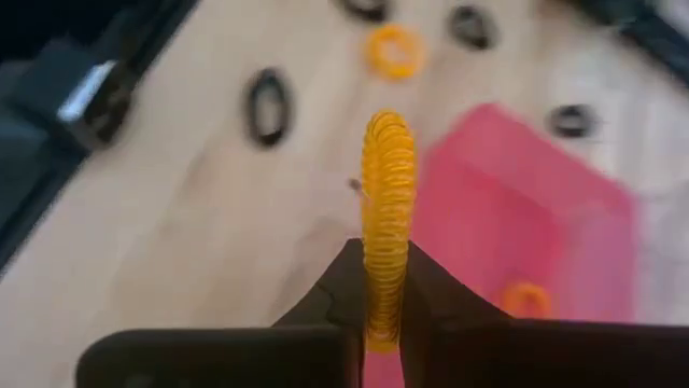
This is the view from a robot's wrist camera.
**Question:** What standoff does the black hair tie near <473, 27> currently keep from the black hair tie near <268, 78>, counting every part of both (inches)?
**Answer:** 7.7

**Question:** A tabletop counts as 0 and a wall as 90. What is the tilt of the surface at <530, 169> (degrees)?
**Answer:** 83

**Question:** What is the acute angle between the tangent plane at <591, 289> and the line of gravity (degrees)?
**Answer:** 3

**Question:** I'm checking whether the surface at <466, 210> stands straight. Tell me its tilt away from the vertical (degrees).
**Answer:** 89

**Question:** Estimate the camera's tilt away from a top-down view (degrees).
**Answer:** 24

